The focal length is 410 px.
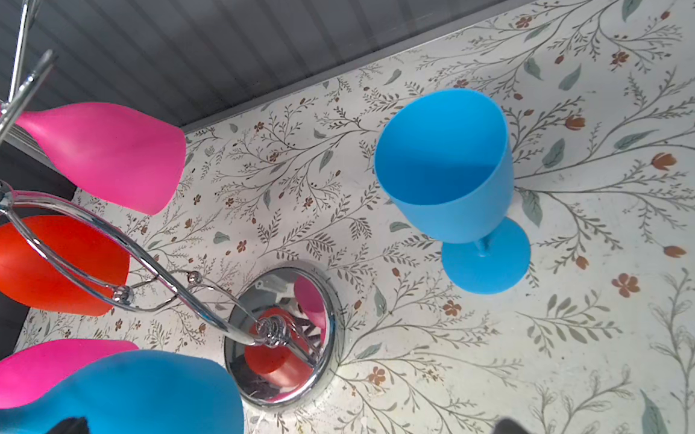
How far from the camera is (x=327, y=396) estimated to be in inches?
15.70

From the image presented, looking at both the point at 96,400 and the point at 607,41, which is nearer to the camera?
the point at 96,400

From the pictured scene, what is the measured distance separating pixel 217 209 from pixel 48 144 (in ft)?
1.009

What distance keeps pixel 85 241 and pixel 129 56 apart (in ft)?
1.367

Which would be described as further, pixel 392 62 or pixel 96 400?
pixel 392 62

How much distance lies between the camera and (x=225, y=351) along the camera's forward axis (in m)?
0.452

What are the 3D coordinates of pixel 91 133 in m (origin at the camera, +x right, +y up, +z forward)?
(-0.202, 0.062, 0.292)

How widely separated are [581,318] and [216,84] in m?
0.596

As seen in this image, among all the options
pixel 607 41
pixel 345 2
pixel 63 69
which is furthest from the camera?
pixel 63 69

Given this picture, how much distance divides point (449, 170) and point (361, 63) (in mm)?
310

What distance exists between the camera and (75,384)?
18.3cm

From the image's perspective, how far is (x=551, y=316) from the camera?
35.6cm

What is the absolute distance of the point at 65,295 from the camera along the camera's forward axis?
313 mm

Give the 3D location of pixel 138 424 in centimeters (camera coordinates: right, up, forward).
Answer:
(-10.5, -9.7, 19.0)

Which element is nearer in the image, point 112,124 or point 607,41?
point 112,124

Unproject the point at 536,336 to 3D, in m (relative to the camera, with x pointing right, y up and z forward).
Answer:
(0.147, -0.090, 0.353)

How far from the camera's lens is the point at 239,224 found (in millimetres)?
553

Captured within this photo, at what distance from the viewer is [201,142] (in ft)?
2.224

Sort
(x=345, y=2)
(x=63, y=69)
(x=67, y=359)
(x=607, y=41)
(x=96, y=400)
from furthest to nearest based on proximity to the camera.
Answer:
(x=63, y=69) → (x=345, y=2) → (x=607, y=41) → (x=67, y=359) → (x=96, y=400)

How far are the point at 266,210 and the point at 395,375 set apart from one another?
26.3 cm

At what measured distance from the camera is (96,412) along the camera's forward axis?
180 millimetres

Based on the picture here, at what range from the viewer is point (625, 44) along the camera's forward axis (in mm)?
432

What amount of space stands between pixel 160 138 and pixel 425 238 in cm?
27.2
